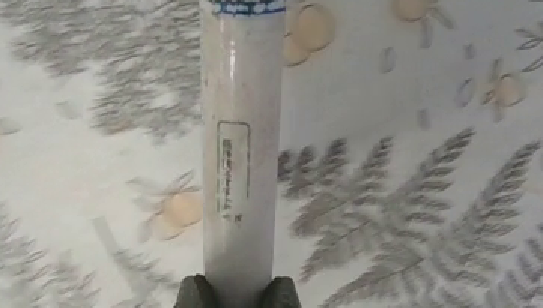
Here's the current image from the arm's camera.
I want to know how far the spot at pixel 98,265 is from the camera. Give it in centimetres. Answer: 18.8 cm
I want to know how far the spot at pixel 20,26 is from the camera. Give it in centimetres. Answer: 16.7 cm
I want to know how far the spot at pixel 530,66 is from the camera. Give it in centimetres. Answer: 16.6 cm
I want to know how far the spot at pixel 540,66 is from the camera. Give it in centimetres. Answer: 16.6 cm
I want to know how far the spot at pixel 212,200 is from the camera. Give it in centimetres. Answer: 12.6 cm
I want to know how far the spot at pixel 260,248 is from the camera. Give it in centimetres. Answer: 13.0 cm
Depth of the spot at pixel 354,80 from the viewer? Give it in centimetres. Answer: 16.8 cm
